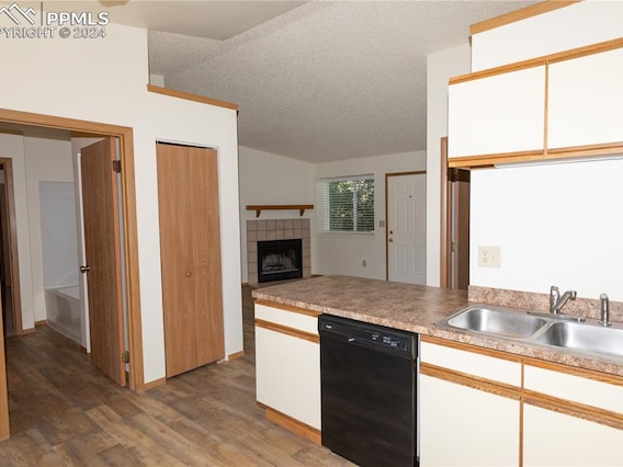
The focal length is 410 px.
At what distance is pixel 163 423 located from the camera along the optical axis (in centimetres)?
277

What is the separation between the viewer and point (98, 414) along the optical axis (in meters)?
2.92

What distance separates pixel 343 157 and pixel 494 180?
558 cm

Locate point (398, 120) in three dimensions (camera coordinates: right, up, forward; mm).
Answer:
(1158, 1504, 5365)

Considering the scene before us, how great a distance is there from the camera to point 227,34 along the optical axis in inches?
128

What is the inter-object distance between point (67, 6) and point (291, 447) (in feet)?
10.0

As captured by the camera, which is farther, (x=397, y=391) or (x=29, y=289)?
(x=29, y=289)

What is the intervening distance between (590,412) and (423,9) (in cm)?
259

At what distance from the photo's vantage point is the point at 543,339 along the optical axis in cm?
181

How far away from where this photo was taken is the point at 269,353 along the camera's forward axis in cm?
266

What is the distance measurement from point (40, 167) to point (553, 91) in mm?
5486

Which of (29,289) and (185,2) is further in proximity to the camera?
(29,289)

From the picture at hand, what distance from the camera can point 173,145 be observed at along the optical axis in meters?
3.52

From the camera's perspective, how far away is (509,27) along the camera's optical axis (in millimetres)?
2096

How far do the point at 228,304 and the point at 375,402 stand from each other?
7.01 ft

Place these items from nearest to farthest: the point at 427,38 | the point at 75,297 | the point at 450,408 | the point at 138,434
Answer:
the point at 450,408, the point at 138,434, the point at 427,38, the point at 75,297

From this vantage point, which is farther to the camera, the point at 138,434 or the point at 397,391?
the point at 138,434

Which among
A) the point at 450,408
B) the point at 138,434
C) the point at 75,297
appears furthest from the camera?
the point at 75,297

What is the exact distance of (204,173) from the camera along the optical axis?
3.68m

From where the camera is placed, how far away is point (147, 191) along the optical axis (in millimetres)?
3287

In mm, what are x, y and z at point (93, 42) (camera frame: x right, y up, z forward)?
(-1535, 1351, 2918)

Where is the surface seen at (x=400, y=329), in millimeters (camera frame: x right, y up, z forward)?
(435, -466, 1965)

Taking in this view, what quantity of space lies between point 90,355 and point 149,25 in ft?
10.0
